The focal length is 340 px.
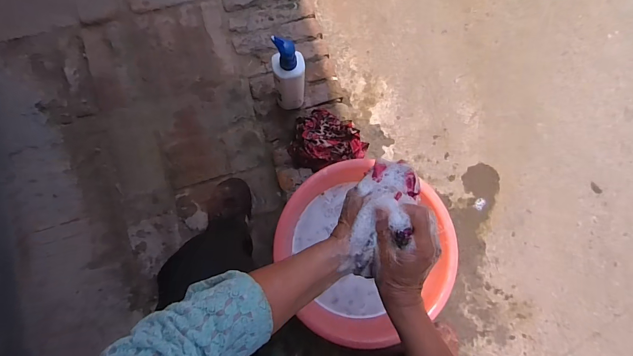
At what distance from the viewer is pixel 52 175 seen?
0.803 metres

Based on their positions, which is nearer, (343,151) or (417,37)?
(343,151)

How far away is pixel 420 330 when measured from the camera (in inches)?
14.35

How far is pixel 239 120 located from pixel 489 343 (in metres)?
0.864

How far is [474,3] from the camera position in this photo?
1.024m

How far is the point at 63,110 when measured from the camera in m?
0.829

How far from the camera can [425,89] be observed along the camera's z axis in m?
0.990

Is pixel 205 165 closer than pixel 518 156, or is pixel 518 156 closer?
pixel 205 165

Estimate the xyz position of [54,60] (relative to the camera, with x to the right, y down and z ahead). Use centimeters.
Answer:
(-65.3, -29.3, 84.6)

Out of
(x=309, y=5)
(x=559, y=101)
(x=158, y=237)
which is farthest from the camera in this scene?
(x=559, y=101)

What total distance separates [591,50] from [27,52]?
156.4cm

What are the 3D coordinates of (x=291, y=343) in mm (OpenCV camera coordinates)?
(-57, 373, 769)

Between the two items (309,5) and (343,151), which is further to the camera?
(309,5)

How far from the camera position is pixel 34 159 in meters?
0.791

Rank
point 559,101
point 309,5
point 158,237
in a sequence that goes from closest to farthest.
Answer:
point 158,237 < point 309,5 < point 559,101

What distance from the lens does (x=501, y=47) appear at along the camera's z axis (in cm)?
101.2

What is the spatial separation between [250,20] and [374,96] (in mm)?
391

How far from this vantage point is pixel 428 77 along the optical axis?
100.0 cm

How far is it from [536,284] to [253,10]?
1051mm

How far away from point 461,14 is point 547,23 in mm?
278

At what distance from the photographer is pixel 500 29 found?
40.01 inches

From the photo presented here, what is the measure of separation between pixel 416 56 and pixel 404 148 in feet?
0.947

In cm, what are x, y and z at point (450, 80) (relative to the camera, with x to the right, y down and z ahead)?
(39.4, -28.8, 100.1)
